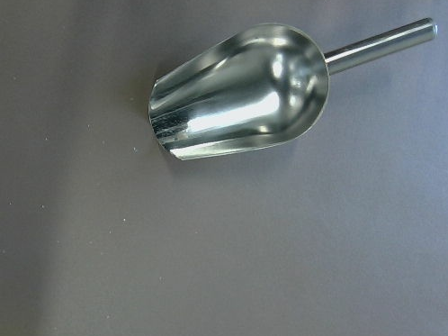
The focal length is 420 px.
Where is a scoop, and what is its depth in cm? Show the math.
Pixel: (240, 106)
Edge pixels: (272, 24), (313, 124)
Size in the image = sqrt((313 - 272)^2 + (124 - 24)^2) = 108 px
Real size ≈ 8.8 cm
Distance from the camera = focal length * real size / size in the image = 420 * 8.8 / 108 = 34.2 cm
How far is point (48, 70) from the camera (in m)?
0.352
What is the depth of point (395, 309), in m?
0.401
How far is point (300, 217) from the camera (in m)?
0.385
